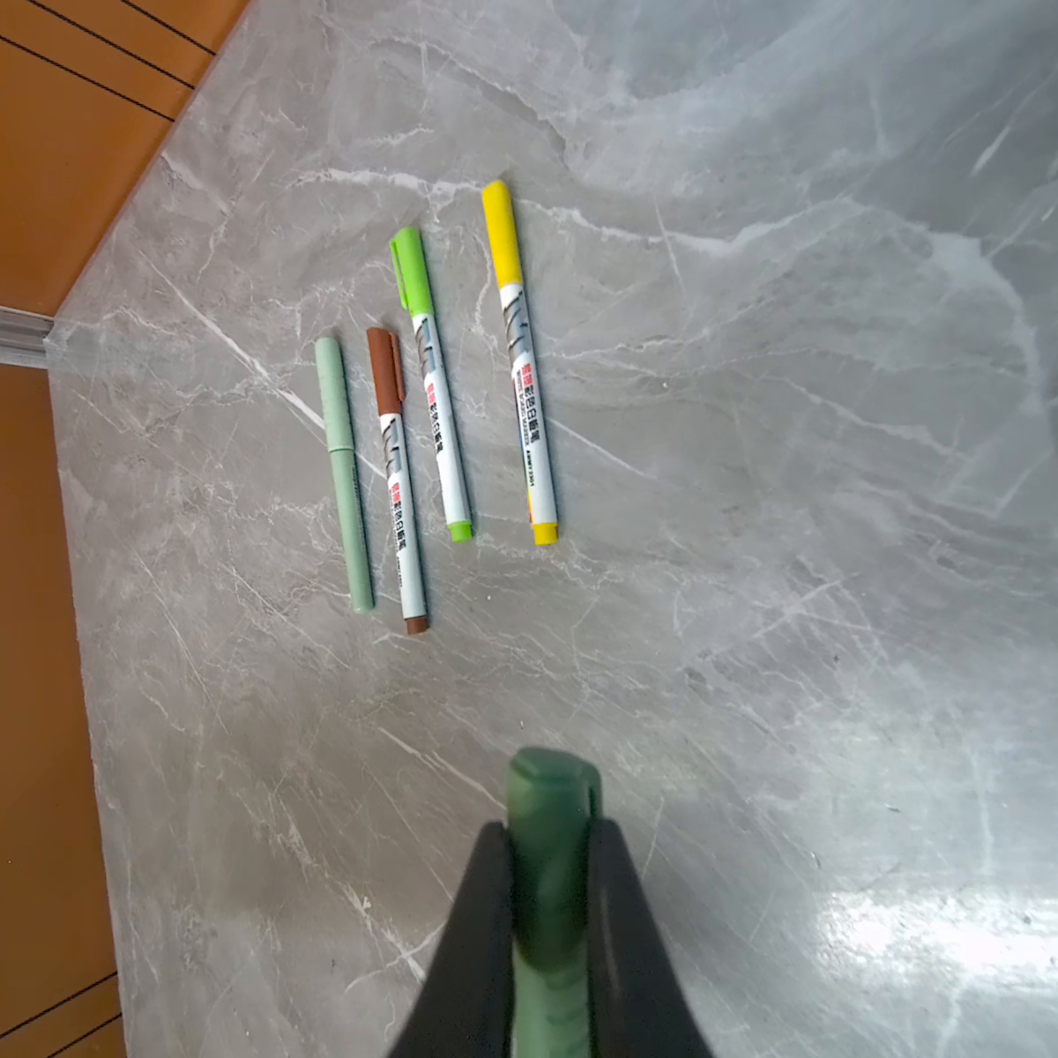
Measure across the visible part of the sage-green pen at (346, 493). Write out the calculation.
Real size ≈ 13.9 cm
Edges: (326, 336), (362, 612)
Size in the image = √((362 − 326)² + (612 − 336)²) = 278 px
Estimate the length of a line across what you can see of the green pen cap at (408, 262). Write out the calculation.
Real size ≈ 4.0 cm
Edges: (403, 229), (418, 314)
Size in the image = √((418 − 403)² + (314 − 229)²) = 86 px
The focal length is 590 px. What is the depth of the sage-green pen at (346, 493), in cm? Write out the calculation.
Distance from the camera = focal length × real size ÷ size in the image = 590 × 13.9 ÷ 278 = 29.5 cm
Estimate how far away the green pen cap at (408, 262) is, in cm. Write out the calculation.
Distance from the camera = focal length × real size ÷ size in the image = 590 × 4.0 ÷ 86 = 27.4 cm
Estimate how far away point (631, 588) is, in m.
0.223
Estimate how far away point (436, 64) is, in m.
0.281
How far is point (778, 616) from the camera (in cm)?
19.2
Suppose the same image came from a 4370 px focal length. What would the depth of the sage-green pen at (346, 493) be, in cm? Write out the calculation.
Distance from the camera = focal length × real size ÷ size in the image = 4370 × 13.9 ÷ 278 = 218.5 cm
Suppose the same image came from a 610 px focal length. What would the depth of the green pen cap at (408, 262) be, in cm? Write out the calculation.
Distance from the camera = focal length × real size ÷ size in the image = 610 × 4.0 ÷ 86 = 28.4 cm
